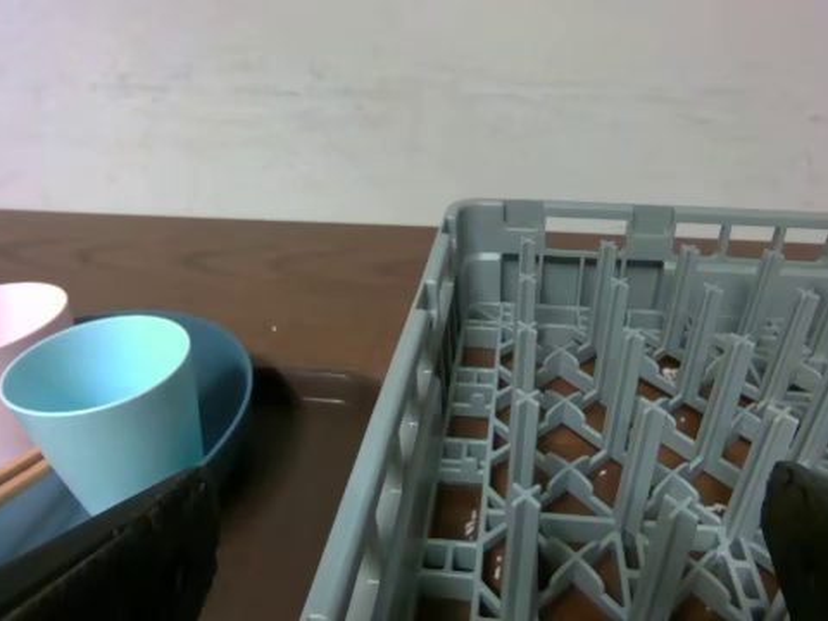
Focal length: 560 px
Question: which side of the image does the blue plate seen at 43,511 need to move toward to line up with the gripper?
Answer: Right

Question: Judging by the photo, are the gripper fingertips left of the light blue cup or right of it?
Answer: Right

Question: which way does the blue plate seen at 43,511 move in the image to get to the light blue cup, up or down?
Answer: Up

